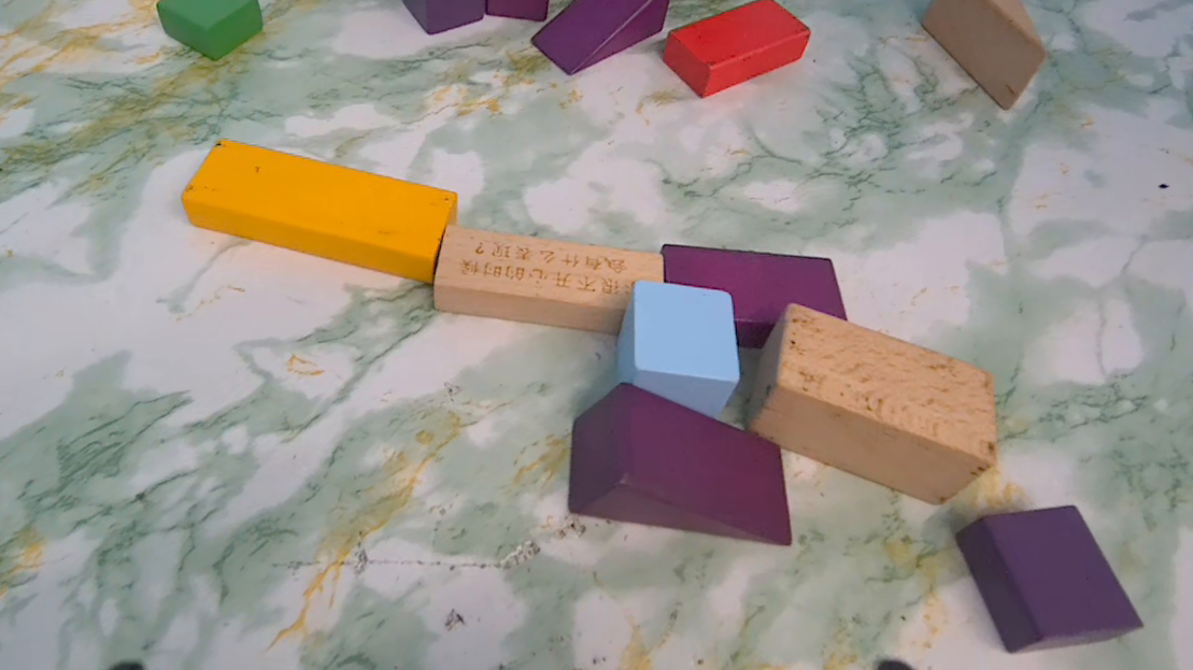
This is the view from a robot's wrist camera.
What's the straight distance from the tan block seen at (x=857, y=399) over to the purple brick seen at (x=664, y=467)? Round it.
6 cm.
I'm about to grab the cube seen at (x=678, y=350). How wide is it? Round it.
3 cm.
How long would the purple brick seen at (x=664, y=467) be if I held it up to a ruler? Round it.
6 cm.
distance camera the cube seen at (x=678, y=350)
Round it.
21 cm.
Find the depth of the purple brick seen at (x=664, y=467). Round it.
20 cm.
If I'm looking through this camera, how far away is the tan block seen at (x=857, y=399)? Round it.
20 cm.
